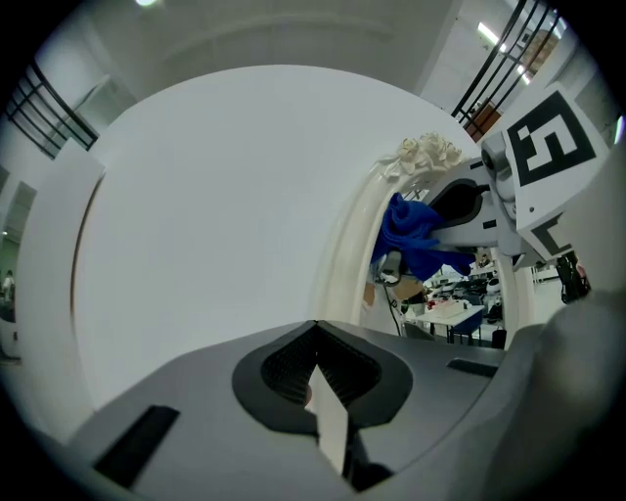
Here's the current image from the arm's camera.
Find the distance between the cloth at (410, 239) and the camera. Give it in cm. 13 cm
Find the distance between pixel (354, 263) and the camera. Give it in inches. 6 in
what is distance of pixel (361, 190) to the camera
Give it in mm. 169 mm
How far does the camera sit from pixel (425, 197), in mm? 148 mm
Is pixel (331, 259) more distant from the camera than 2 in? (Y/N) Y
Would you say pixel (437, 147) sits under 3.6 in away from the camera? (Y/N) N
